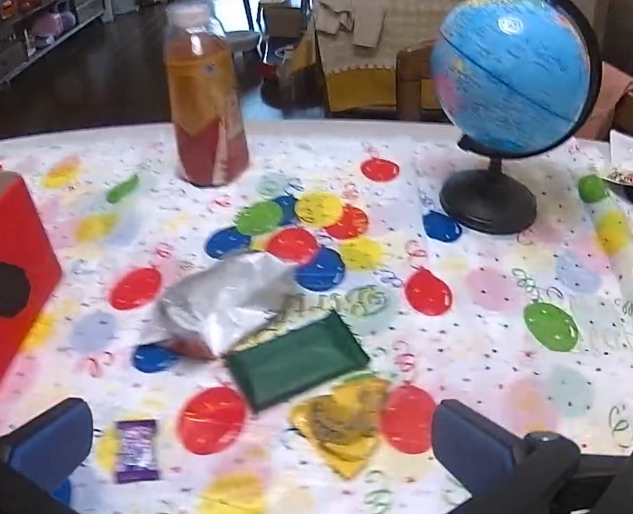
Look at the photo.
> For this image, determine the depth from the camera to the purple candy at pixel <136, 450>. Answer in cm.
Roughly 29.1cm.
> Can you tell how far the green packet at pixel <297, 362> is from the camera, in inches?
Its depth is about 13.4in.
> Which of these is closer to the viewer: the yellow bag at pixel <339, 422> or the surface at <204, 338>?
The yellow bag at pixel <339, 422>, I think.
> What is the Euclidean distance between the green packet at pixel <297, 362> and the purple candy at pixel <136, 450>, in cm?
Straight line: 11.8cm.
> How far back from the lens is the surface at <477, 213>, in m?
The surface at <477, 213> sits about 0.461m away.
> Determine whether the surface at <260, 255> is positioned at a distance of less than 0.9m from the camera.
Yes.
